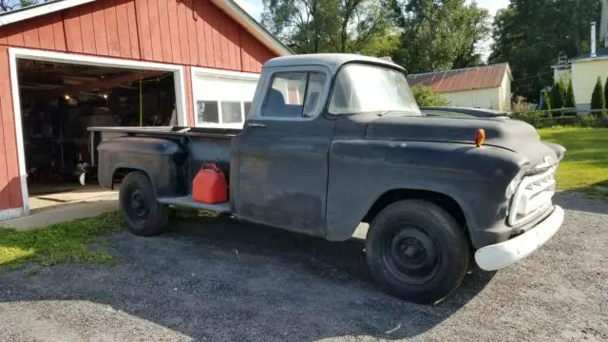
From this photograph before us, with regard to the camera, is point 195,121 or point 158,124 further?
point 158,124

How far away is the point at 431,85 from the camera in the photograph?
3909 centimetres

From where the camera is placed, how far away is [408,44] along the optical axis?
152ft

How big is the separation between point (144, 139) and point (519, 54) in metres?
48.5

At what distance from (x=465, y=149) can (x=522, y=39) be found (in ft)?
178

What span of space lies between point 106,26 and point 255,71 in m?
4.15

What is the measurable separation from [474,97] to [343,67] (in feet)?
119

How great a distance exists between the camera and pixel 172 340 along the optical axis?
334 cm

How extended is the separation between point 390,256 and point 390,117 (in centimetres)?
131

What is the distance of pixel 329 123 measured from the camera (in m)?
4.37

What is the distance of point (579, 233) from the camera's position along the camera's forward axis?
5.85m

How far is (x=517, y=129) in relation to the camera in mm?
4016

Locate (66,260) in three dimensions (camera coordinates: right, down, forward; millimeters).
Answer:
(-2707, 1025, 5145)

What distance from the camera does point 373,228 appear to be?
4.06m

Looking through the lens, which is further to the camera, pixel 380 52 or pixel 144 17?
pixel 380 52

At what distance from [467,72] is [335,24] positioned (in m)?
12.2

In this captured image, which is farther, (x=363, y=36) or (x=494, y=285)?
(x=363, y=36)

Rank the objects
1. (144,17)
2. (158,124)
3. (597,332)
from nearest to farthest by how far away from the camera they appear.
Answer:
1. (597,332)
2. (144,17)
3. (158,124)

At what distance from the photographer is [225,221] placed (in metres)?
6.93

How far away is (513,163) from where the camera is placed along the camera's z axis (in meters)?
3.37

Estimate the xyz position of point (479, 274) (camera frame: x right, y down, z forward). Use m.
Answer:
(1.76, 1.03, 4.52)

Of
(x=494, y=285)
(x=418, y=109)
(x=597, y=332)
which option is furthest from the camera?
(x=418, y=109)

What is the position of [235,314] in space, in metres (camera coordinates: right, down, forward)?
(-0.57, 1.19, 3.73)
